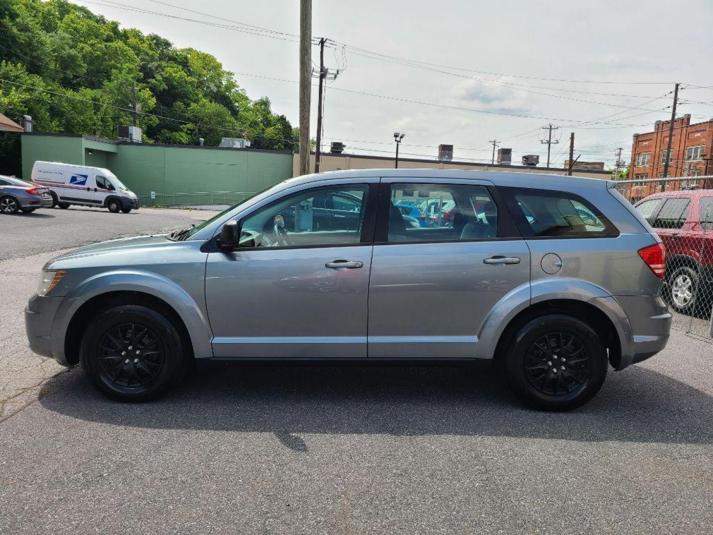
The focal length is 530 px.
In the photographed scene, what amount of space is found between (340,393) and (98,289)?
6.60 feet

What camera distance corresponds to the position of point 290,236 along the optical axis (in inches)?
158

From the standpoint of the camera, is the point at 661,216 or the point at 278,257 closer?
the point at 278,257

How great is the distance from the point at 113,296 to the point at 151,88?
84446mm

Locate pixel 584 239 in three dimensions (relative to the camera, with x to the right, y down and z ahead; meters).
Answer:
(1.72, -0.21, 4.02)

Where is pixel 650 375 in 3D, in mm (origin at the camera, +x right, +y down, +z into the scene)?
(2770, 1020, 5031)

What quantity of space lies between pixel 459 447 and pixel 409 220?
65.1 inches

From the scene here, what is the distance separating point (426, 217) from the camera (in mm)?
4090

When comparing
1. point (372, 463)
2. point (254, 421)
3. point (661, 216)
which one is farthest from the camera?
point (661, 216)

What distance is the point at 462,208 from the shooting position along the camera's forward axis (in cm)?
411

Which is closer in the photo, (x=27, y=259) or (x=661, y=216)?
(x=661, y=216)

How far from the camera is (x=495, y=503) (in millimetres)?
2814

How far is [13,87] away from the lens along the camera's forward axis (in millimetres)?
42594

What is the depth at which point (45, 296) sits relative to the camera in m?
4.01

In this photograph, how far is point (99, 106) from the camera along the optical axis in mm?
61094

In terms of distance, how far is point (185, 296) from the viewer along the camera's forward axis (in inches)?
153

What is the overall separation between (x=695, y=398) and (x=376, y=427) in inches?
110

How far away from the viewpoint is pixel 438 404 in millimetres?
4148

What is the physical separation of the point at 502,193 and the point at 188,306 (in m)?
2.52

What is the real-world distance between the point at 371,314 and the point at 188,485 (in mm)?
1669

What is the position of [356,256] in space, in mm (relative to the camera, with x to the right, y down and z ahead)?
(-2, -82, 3920)

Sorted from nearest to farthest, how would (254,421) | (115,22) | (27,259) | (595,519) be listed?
(595,519)
(254,421)
(27,259)
(115,22)

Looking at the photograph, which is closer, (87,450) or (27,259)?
(87,450)
